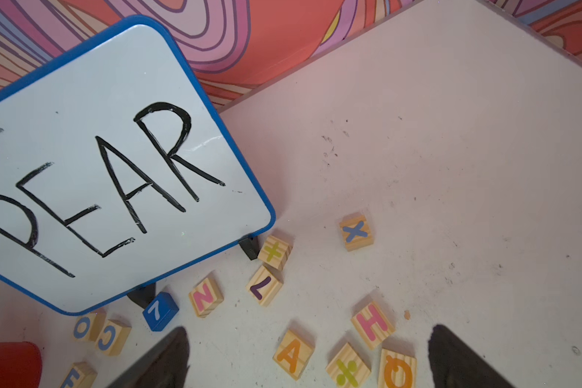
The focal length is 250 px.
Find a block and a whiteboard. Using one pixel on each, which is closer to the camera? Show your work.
Block: pixel (349, 371), depth ~ 22.9 cm
Whiteboard: pixel (115, 188), depth ~ 25.2 cm
Depths: 22.9 < 25.2
Closer to the camera: block
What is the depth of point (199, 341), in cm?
28.8
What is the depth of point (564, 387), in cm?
20.1
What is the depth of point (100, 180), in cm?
24.5
